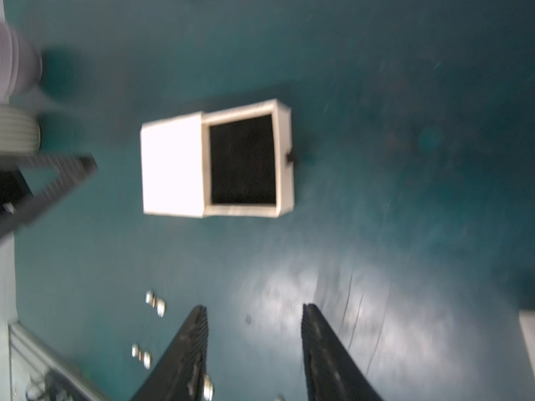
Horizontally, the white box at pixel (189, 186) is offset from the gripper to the left.
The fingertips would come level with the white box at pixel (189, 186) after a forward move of 129 mm.
